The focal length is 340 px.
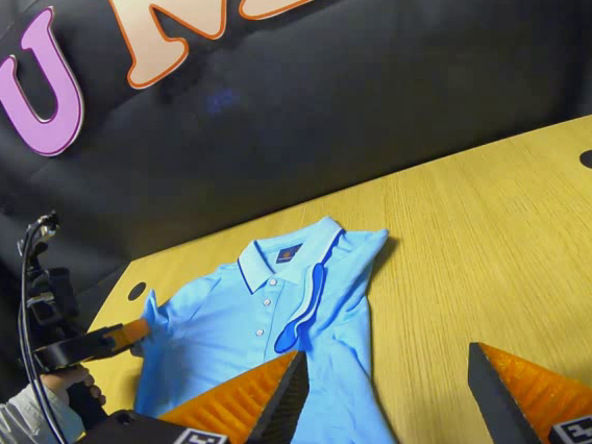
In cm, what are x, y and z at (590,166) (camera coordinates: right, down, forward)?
(37.1, -8.2, 29.7)

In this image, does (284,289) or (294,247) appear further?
(294,247)

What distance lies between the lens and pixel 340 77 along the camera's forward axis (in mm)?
425

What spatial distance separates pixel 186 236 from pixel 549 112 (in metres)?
0.734

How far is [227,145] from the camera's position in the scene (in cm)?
52.0

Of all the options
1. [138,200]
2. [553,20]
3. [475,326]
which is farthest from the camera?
[138,200]

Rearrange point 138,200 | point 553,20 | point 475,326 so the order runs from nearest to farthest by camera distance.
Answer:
point 475,326 → point 553,20 → point 138,200

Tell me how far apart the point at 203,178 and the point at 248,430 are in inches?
20.86

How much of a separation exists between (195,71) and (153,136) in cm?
14.7

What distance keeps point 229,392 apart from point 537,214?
0.356 meters

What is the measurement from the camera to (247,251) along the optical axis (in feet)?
1.673

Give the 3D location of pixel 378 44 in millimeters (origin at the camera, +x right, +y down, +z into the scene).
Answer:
(98, -276, 384)

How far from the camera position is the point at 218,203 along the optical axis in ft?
1.983

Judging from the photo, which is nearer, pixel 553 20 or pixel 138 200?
pixel 553 20

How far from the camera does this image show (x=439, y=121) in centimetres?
44.4

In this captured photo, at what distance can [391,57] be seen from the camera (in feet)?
1.292

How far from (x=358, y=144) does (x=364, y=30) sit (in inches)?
7.75

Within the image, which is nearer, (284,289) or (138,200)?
(284,289)

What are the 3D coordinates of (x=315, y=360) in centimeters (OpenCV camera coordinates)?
(1.1, 14.8, 29.1)

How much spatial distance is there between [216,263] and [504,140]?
1.760ft

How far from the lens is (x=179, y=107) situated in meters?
0.481

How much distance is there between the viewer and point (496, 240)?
30.4cm

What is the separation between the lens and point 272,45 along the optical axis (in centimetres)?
40.7
